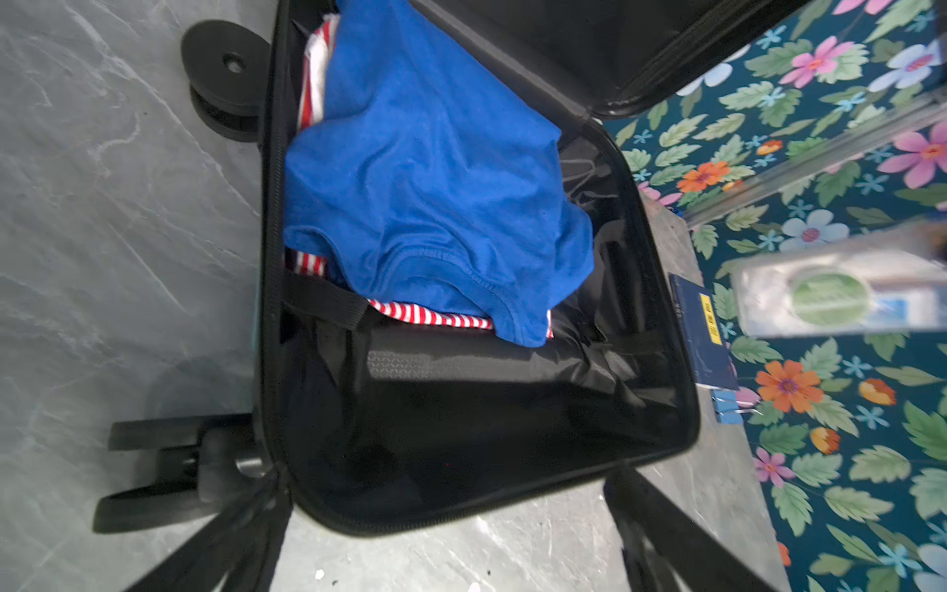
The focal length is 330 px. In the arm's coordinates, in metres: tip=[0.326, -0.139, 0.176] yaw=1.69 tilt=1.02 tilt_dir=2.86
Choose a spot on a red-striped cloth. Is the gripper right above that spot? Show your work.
Red-striped cloth: pixel (307, 264)
Where the gripper would land: (318, 476)
Offset right in the image ≈ -0.039 m
Offset up in the image ≈ 0.102 m
Image right, in the arm's axes = (cos(yaw), sin(yaw)) = (cos(1.69), sin(1.69)) = (-0.119, 0.993)
Image up, in the arm's axes = (-sin(yaw), cos(yaw)) = (-0.993, -0.119)
Move = offset right · image right + offset up · image up = -0.039 · (-0.119, 0.993) + 0.102 · (-0.993, -0.119) = (-0.097, -0.051) m
New position = tip + move = (0.326, -0.139) + (-0.097, -0.051) = (0.229, -0.190) m
Distance to move = √((-0.097)² + (-0.051)²) = 0.110 m
Lined up (within 0.02 m)? 0.110 ≥ 0.02, so no
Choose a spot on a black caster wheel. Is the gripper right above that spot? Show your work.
Black caster wheel: pixel (225, 54)
Where the gripper would land: (318, 476)
Offset right in the image ≈ -0.112 m
Offset up in the image ≈ 0.239 m
Image right, in the arm's axes = (cos(yaw), sin(yaw)) = (cos(1.69), sin(1.69)) = (-0.119, 0.993)
Image up, in the arm's axes = (-sin(yaw), cos(yaw)) = (-0.993, -0.119)
Move = offset right · image right + offset up · image up = -0.112 · (-0.119, 0.993) + 0.239 · (-0.993, -0.119) = (-0.224, -0.140) m
New position = tip + move = (0.326, -0.139) + (-0.224, -0.140) = (0.102, -0.279) m
Distance to move = √((-0.224)² + (-0.140)²) = 0.264 m
Lined up (within 0.02 m)? 0.264 ≥ 0.02, so no
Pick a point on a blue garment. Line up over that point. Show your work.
Blue garment: pixel (425, 194)
Where the gripper would land: (318, 476)
Offset right in the image ≈ 0.029 m
Offset up in the image ≈ 0.177 m
Image right, in the arm's axes = (cos(yaw), sin(yaw)) = (cos(1.69), sin(1.69)) = (-0.119, 0.993)
Image up, in the arm's axes = (-sin(yaw), cos(yaw)) = (-0.993, -0.119)
Move = offset right · image right + offset up · image up = 0.029 · (-0.119, 0.993) + 0.177 · (-0.993, -0.119) = (-0.179, 0.008) m
New position = tip + move = (0.326, -0.139) + (-0.179, 0.008) = (0.147, -0.131) m
Distance to move = √((-0.179)² + 0.008²) = 0.179 m
Already lined up (within 0.02 m)? 0.179 ≥ 0.02, so no
